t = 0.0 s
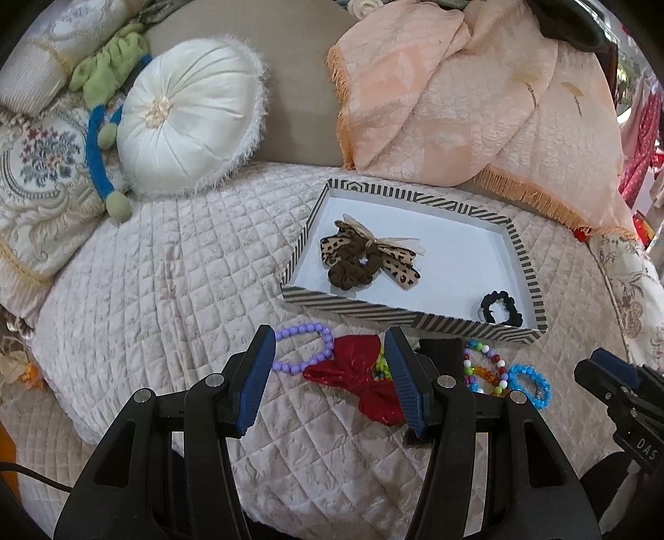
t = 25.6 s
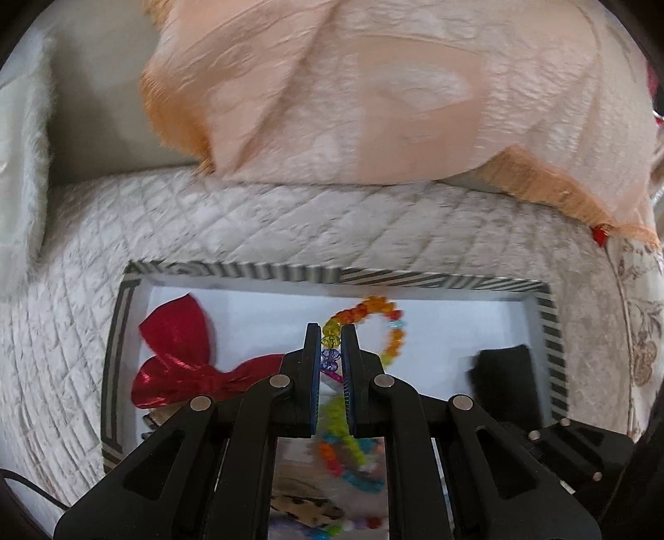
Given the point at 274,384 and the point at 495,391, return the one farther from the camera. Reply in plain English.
It's the point at 495,391.

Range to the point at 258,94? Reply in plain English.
That's 15.2 centimetres.

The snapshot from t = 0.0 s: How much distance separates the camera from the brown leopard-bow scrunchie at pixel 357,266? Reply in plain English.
The camera is 29.4 centimetres from the brown leopard-bow scrunchie at pixel 357,266.

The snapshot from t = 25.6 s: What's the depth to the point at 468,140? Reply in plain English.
Estimated at 16.8 centimetres.

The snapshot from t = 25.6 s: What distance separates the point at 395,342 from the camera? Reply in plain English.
Its depth is about 16.5 centimetres.

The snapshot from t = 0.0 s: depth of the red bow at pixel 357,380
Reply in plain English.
It's about 20.0 centimetres away.

